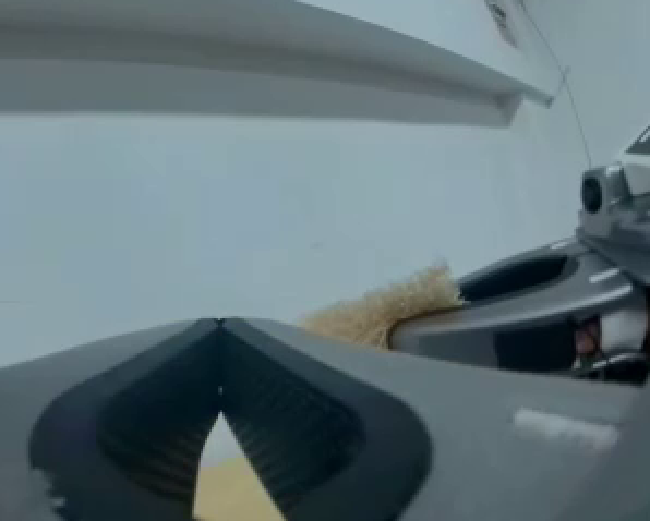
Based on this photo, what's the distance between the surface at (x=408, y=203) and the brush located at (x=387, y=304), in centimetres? Roughly 74 cm
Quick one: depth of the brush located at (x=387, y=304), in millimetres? Roughly 180 mm
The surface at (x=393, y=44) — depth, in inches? Roughly 27 in
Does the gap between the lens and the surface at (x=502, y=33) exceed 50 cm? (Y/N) Y
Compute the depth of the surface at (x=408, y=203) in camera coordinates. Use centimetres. Roughly 88 cm
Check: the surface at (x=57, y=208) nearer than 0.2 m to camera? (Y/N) N
